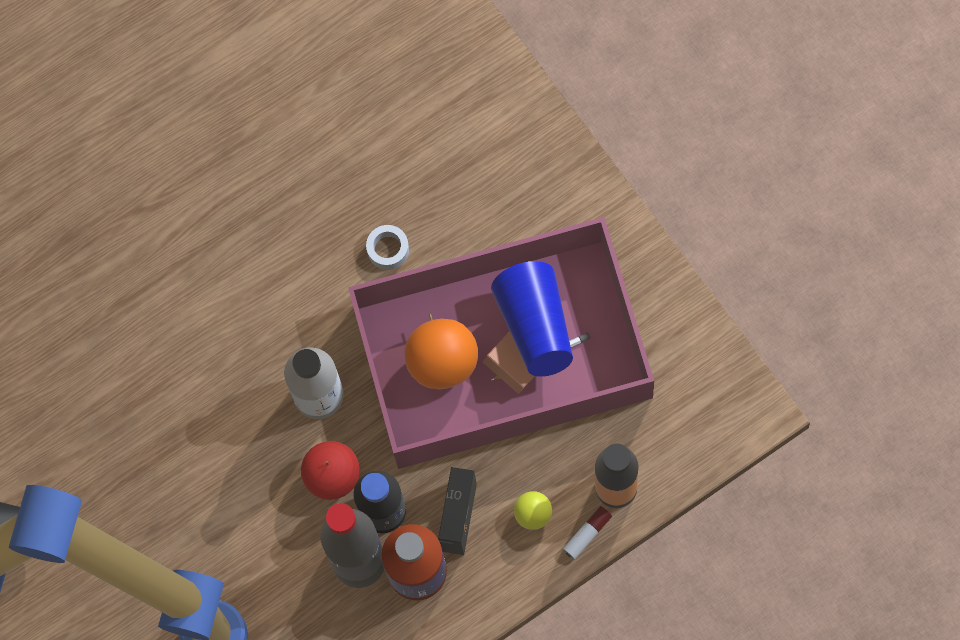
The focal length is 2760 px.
[request] The spot at (x=910, y=212) is how far from the camera?
A: 4.17 meters B: 2.05 meters C: 1.01 meters D: 8.49 meters
[reply] A
[request] The box at (x=457, y=510) is how far from the bottle at (x=414, y=562)?
A: 0.18 meters B: 0.03 meters C: 0.05 meters D: 0.10 meters
[reply] D
[request] What distance is the box at (x=457, y=510) from the camera at?
A: 3.04 meters B: 1.38 meters C: 2.05 meters
[reply] A
[request] The battery at (x=587, y=532) is how far from the camera?
A: 3.08 meters B: 1.54 meters
[reply] A
[request] Find the depth of the bottle at (x=414, y=562).
A: 2.97 meters B: 5.39 meters
[reply] A
